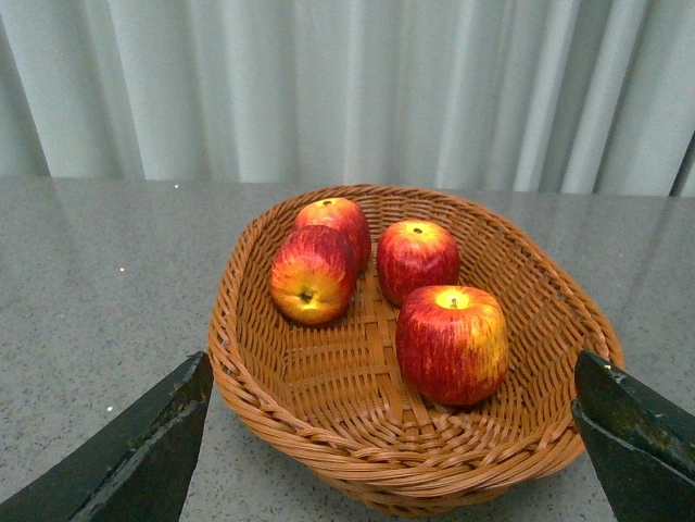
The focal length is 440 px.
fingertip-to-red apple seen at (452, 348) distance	14.6 cm.
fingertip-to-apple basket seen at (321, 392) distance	18.9 cm.
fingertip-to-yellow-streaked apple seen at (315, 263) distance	20.9 cm.
